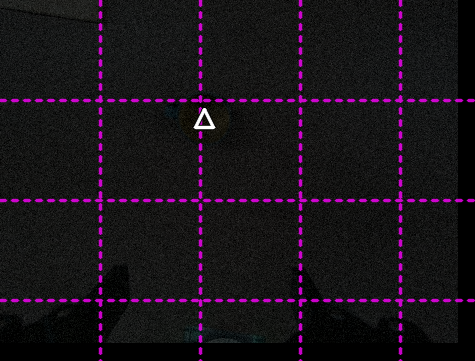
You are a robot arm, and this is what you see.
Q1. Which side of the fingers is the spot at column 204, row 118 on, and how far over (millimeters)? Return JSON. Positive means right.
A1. {"right_mm": -35}

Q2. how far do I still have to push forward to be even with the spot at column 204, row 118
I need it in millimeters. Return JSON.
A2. {"result_mm": 364}

